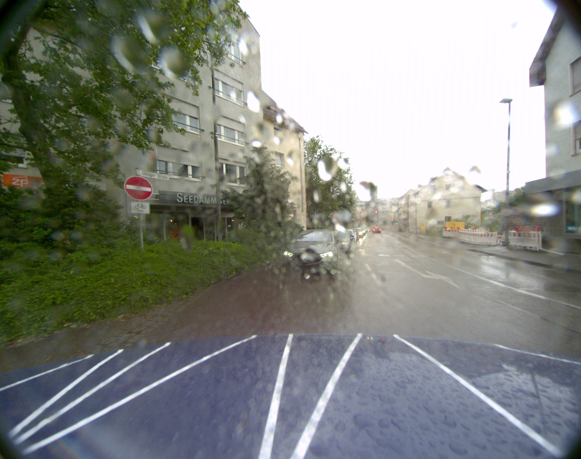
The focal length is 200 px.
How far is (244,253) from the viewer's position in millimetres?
7589

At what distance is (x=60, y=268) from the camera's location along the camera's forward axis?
13.1 ft

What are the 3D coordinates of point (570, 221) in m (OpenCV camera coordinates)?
(13.11, -0.46, 9.60)

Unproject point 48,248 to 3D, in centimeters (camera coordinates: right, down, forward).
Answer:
(-541, 37, 455)

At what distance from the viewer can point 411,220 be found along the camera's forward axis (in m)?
45.7

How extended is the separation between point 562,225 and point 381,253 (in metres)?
8.14

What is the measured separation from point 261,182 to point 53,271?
716 cm

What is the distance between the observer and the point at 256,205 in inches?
395

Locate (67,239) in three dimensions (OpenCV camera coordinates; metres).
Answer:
(-5.04, 0.16, 4.58)

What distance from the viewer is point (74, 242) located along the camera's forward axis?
434 cm

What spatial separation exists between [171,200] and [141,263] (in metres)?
6.70

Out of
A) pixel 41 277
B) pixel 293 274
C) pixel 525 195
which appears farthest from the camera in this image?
pixel 525 195

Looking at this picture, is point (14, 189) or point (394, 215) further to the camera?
point (394, 215)

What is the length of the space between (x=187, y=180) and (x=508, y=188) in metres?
20.6

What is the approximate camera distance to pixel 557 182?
9.58 m

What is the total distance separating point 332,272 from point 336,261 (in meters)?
0.39

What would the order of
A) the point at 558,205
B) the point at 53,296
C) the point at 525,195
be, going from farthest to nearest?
the point at 525,195
the point at 558,205
the point at 53,296

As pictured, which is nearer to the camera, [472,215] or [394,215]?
[472,215]

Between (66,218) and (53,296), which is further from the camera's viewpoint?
(66,218)

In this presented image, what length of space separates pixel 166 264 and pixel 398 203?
72633mm

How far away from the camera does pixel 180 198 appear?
10.6 m

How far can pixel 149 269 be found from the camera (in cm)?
466

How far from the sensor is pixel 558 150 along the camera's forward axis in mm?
10156
